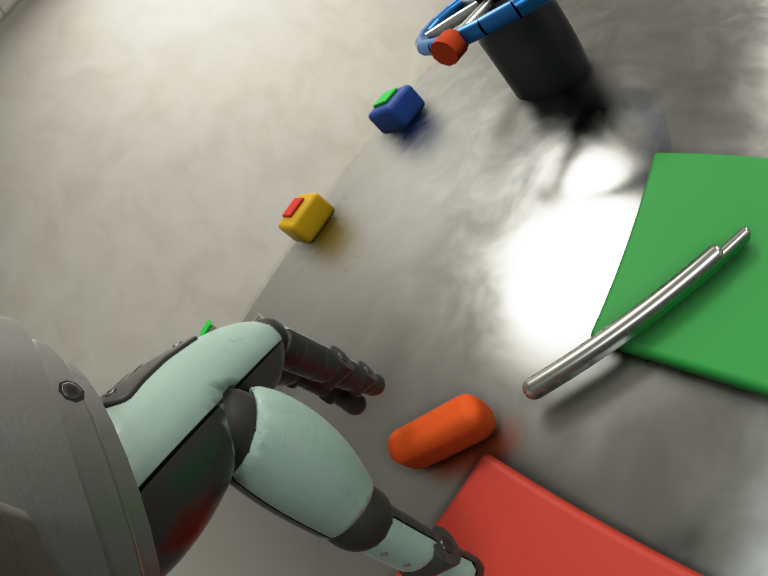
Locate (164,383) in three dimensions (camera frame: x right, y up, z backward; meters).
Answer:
(-0.041, -0.018, -0.062)

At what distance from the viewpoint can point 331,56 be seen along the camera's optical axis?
118.95 inches

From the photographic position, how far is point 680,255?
0.143m

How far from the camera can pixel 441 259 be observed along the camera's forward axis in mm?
283

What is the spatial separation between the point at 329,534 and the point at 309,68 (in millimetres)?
3554

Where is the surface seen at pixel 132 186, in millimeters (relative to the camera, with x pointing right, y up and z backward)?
(-1909, 770, -2392)

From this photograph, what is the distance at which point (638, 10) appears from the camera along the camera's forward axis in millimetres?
276

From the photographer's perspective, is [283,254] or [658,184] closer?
[658,184]

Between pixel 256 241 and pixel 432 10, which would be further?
pixel 432 10

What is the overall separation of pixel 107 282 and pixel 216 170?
48.85 inches

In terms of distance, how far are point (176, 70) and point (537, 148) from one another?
316.6cm

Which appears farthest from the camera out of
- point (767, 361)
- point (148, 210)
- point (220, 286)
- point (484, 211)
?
point (220, 286)

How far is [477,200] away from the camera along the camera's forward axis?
0.293 metres

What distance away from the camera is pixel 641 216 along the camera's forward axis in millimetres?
170

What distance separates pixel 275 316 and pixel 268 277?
2836 mm

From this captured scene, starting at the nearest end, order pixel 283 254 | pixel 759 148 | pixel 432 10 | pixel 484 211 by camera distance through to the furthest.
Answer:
pixel 759 148
pixel 484 211
pixel 283 254
pixel 432 10

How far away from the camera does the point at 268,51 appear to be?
106.99 inches

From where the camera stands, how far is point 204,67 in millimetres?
2476

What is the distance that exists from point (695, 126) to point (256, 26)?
347.8 cm

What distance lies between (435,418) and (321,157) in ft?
10.820

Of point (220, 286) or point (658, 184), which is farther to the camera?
point (220, 286)

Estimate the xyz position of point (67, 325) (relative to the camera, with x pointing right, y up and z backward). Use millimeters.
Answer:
(-2476, -293, -2258)

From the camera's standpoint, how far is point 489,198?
28.4 cm
